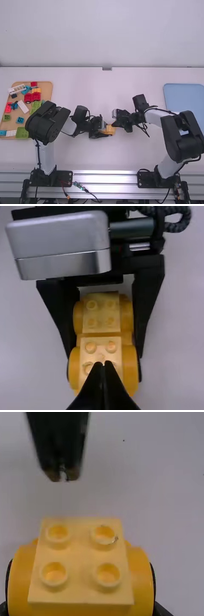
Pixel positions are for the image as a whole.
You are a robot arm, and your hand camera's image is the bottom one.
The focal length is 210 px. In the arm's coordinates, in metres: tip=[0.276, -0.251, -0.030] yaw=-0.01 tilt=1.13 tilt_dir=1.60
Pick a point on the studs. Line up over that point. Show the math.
Studs: pixel (55, 573)
Where the gripper would land: (76, 614)
Gap right in the image: about -0.005 m
Gap up in the image: about 0.003 m
Image right, in the arm's axes = (cos(yaw), sin(yaw)) = (cos(-0.01), sin(-0.01)) = (1.000, -0.010)
Image up, in the arm's axes = (-sin(yaw), cos(yaw)) = (0.010, 1.000)
Move = gap right * image right + gap up * image up = -0.005 * (1.000, -0.010) + 0.003 * (0.010, 1.000) = (-0.005, 0.003) m
Target = tip + move = (0.276, -0.251) + (-0.005, 0.003) = (0.271, -0.248) m
Distance to move = sqrt((-0.005)^2 + 0.003^2) = 0.006 m
Already lined up (within 0.02 m)? 0.006 < 0.02, so yes
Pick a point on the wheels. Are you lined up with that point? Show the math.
Wheels: pixel (22, 585)
Where the gripper would land: (76, 614)
Gap right in the image: about -0.018 m
Gap up in the image: about 0.002 m
Image right, in the arm's axes = (cos(yaw), sin(yaw)) = (cos(-0.01), sin(-0.01)) = (1.000, -0.010)
Image up, in the arm's axes = (-sin(yaw), cos(yaw)) = (0.010, 1.000)
Move = gap right * image right + gap up * image up = -0.018 * (1.000, -0.010) + 0.002 * (0.010, 1.000) = (-0.018, 0.002) m
Target = tip + move = (0.276, -0.251) + (-0.018, 0.002) = (0.258, -0.249) m
Distance to move = sqrt((-0.018)^2 + 0.002^2) = 0.018 m
Lined up (within 0.02 m)? 0.018 < 0.02, so yes
